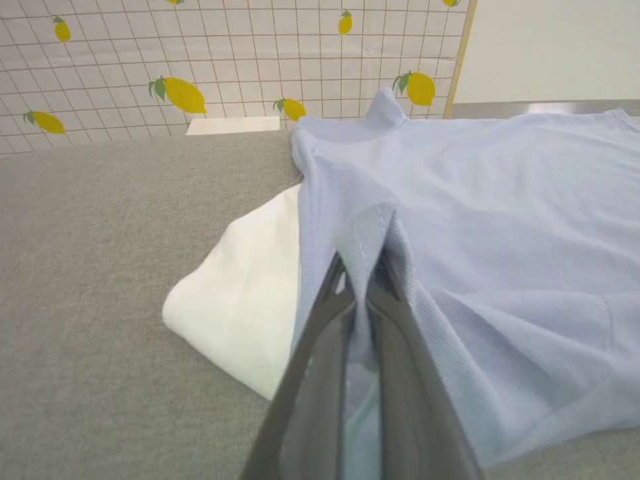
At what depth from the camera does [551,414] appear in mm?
148

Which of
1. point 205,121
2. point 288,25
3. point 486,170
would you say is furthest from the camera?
point 205,121

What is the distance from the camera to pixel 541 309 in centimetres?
17.4

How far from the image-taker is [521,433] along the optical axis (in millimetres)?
141

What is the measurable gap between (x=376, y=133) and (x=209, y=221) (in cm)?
19.3

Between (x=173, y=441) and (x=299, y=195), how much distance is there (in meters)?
0.17

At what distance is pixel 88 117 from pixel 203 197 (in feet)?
2.52

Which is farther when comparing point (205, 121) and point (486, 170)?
point (205, 121)

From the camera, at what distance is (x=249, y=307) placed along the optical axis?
188 millimetres

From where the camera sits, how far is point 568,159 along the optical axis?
0.30m

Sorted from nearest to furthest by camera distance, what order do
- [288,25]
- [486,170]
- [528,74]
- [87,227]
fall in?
1. [87,227]
2. [486,170]
3. [288,25]
4. [528,74]

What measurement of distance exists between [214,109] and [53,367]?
2.527 ft

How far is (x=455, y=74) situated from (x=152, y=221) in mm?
832

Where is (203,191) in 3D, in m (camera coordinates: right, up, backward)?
(-0.099, 0.042, -0.284)

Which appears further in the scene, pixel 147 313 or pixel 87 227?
pixel 87 227

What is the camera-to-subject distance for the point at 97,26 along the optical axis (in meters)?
0.68

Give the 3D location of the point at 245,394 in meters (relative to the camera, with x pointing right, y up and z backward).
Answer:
(-0.037, -0.077, -0.167)

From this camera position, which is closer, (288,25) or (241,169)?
(241,169)

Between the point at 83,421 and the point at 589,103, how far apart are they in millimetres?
1521

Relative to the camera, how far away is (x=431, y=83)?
0.81m

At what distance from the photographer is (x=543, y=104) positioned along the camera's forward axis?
3.385ft

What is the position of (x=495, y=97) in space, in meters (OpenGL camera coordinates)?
(0.589, 0.482, -1.015)

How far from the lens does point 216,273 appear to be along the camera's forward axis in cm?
20.2
